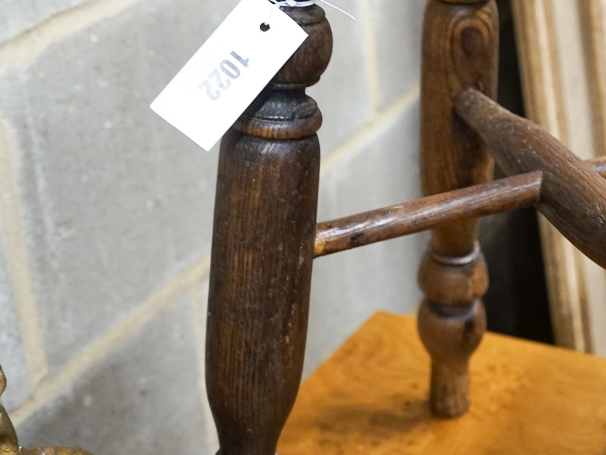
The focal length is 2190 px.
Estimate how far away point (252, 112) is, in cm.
93.7
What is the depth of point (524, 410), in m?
1.237
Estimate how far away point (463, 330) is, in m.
1.189
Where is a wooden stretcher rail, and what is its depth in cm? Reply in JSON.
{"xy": [525, 189], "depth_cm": 99.9}
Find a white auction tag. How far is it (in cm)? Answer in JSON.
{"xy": [228, 69], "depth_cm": 91.9}
